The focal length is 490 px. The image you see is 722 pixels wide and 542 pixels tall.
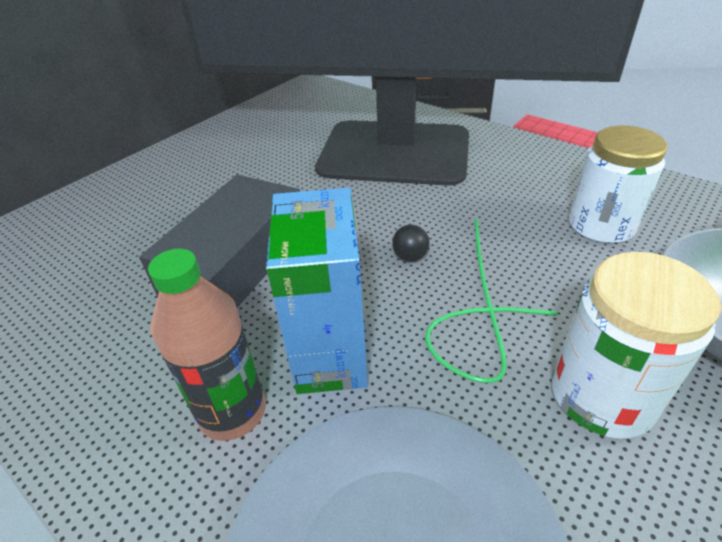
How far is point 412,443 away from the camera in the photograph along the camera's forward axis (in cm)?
39.3

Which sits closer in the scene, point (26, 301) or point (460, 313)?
point (460, 313)

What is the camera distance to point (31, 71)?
64.0 cm

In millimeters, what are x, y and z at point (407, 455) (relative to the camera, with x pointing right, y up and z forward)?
(37, -145, 389)

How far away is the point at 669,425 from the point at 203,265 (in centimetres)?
43.8

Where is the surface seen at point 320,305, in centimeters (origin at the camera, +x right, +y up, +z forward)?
(-3.0, -2.6, 37.0)

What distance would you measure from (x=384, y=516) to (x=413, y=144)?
1.784ft

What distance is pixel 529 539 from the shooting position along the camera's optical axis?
336 mm

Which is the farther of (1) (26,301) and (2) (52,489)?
(1) (26,301)

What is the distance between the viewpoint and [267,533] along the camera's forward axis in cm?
34.8

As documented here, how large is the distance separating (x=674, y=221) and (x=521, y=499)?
1.402 feet

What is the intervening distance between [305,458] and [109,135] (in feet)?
2.010

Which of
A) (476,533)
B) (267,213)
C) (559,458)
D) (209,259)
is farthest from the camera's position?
(267,213)

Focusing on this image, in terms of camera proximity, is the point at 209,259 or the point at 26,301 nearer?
the point at 209,259

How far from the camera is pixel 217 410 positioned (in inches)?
15.13

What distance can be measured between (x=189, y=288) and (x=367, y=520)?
20.9cm

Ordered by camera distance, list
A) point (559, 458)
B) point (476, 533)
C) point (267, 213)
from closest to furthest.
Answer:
point (476, 533)
point (559, 458)
point (267, 213)

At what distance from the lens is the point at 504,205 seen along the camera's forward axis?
0.643 m

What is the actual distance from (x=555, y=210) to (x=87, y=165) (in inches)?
26.62

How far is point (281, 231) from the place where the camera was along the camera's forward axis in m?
0.370

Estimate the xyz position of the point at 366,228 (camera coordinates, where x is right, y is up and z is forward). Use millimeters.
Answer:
(7, 53, 620)

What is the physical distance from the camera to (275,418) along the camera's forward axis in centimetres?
42.8

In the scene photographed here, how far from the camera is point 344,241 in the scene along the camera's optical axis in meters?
0.358
